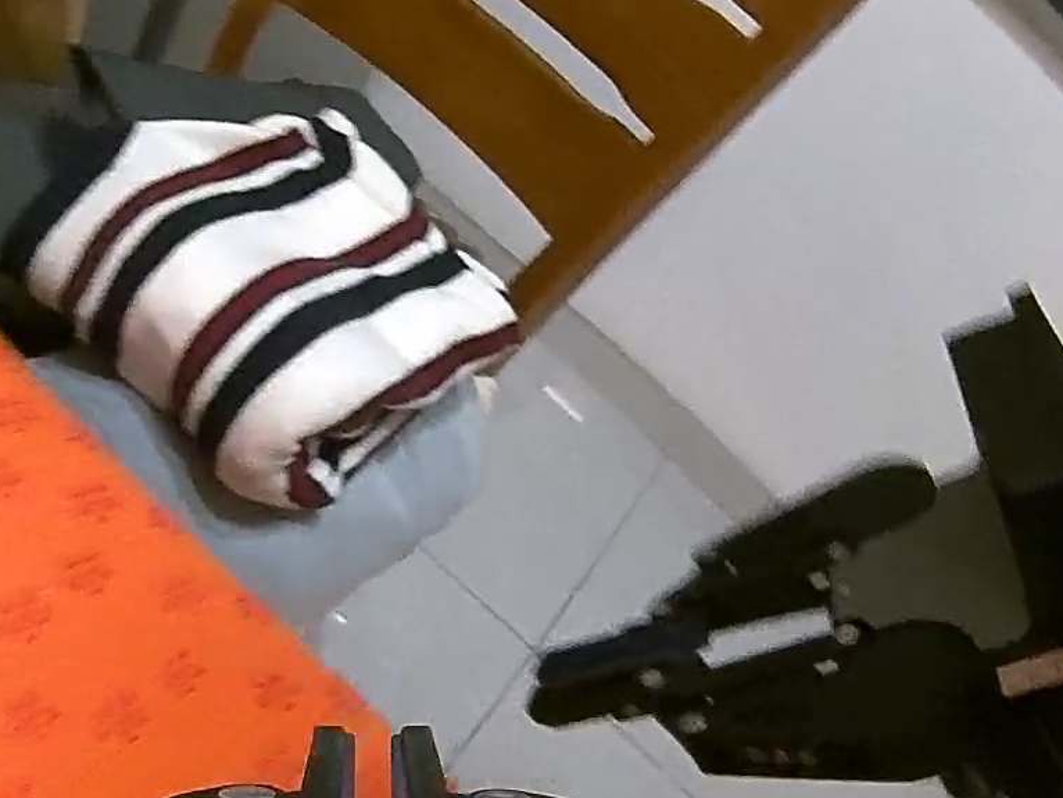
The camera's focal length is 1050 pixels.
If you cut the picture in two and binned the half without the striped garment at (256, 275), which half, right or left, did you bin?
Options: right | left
right
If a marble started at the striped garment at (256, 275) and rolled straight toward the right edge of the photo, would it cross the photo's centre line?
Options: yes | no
yes
